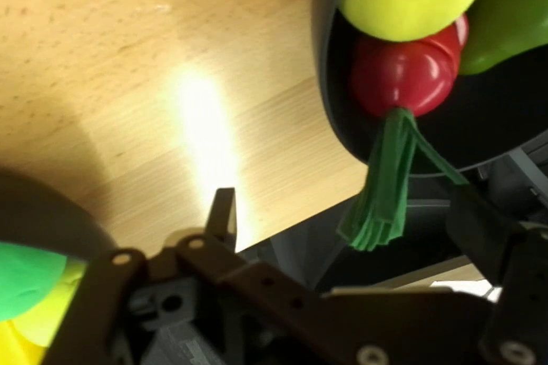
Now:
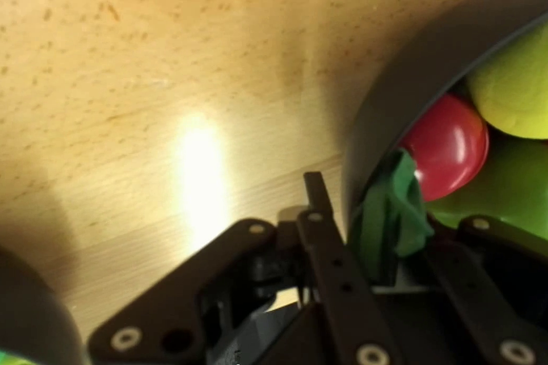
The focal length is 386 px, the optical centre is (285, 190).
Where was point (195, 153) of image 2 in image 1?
[201, 76]
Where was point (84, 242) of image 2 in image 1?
[115, 172]
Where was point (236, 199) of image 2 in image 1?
[243, 120]
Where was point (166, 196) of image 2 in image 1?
[181, 121]
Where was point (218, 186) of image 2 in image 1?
[226, 107]
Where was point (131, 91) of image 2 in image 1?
[137, 20]
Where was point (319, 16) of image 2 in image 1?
out of view
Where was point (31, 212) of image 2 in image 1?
[65, 147]
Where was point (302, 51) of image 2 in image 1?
out of view
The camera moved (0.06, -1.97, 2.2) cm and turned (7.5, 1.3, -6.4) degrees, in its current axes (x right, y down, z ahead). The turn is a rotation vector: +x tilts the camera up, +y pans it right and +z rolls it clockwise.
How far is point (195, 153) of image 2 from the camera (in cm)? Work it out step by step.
Same point in image 1: (201, 76)
Lens distortion: small
Corrected for the turn = (201, 76) rotated by (-7.5, -1.3, 6.4) degrees = (205, 120)
Shift in y = 120 - 153 = -33 px
Pixels from centre = 120 - 190 = -70 px
Depth = (focal length * move down - pixels from centre * move ahead) / shift = (386 * (-1.97) - (-70) * 2.2) / (-33) = (-760.42 - (-154)) / (-33) = -606.42 / (-33) = 18.4 cm
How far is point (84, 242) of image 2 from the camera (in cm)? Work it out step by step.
Same point in image 1: (115, 172)
Lens distortion: small
Corrected for the turn = (115, 172) rotated by (-7.5, -1.3, 6.4) degrees = (105, 203)
Shift in y = 203 - 242 = -39 px
Pixels from centre = 203 - 190 = 13 px
Depth = (focal length * move down - pixels from centre * move ahead) / shift = (386 * (-1.97) - 13 * 2.2) / (-39) = (-760.42 - 28.6) / (-39) = -789.02 / (-39) = 20.2 cm
